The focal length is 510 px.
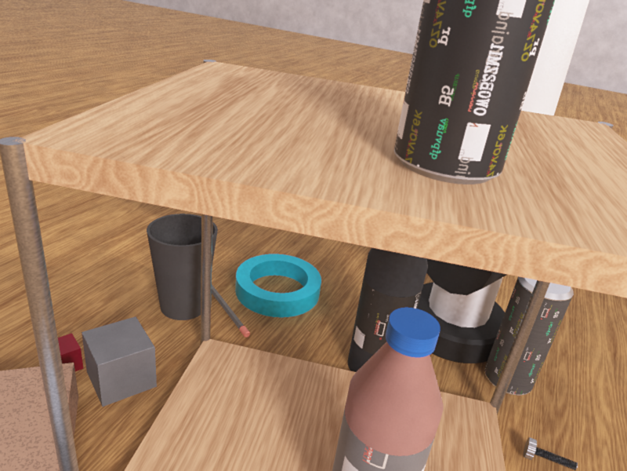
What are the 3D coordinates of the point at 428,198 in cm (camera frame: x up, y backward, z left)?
(1.5, -21.5, -4.8)

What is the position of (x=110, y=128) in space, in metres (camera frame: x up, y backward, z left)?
(0.052, -0.247, 0.098)

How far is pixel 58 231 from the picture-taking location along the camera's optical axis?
74.5cm

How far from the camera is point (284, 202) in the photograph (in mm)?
206

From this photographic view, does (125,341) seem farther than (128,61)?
No

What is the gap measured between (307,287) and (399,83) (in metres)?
1.528

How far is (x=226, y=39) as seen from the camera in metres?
2.440

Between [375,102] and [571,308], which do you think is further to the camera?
[571,308]

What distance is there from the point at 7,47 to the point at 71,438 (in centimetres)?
187.9

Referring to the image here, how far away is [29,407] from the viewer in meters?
0.417

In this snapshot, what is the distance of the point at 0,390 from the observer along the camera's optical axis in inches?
16.85

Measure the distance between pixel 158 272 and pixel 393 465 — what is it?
352 millimetres

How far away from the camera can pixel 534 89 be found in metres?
0.469

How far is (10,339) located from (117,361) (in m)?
0.163

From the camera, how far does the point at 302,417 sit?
0.474 metres

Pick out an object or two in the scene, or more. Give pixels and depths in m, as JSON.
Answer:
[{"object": "cup", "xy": [178, 263], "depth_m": 0.553}, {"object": "cube", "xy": [119, 360], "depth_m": 0.466}, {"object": "can", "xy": [536, 338], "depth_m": 0.513}]

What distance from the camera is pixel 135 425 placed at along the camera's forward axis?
465 mm

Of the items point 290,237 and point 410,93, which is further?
point 290,237
